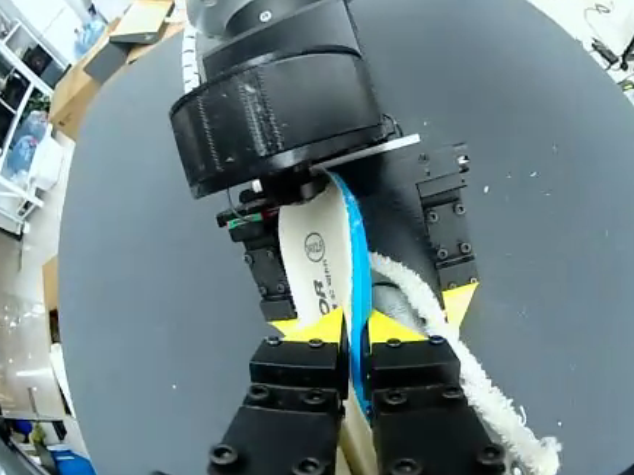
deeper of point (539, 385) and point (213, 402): point (213, 402)
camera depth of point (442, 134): 20.1cm
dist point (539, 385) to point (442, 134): 18.8cm
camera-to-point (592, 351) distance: 12.9cm
